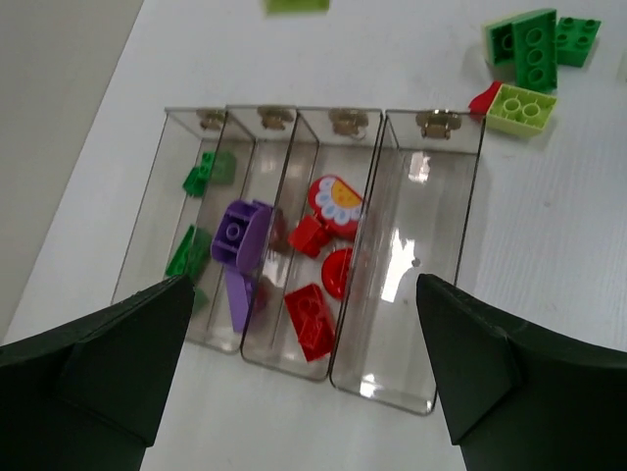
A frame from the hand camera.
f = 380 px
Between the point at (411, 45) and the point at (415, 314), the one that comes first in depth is the point at (415, 314).
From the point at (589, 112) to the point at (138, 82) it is 534 millimetres.
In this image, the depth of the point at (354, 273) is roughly 305 millimetres.
